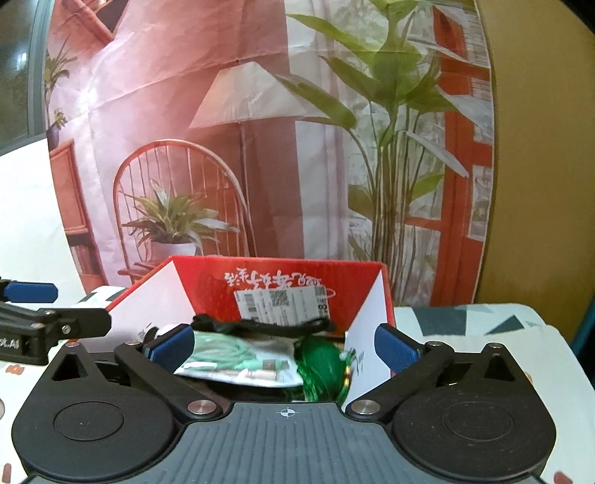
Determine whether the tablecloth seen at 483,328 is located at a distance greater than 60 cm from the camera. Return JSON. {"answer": false}
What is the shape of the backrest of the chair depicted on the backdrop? The backrest of the chair has a rounded, arched shape.
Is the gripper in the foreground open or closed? It is open.
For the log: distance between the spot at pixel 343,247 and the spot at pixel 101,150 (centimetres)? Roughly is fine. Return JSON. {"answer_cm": 68}
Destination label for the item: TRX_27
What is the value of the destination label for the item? The destination label for the item is TRX_27.
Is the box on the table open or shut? The box is open at the top.
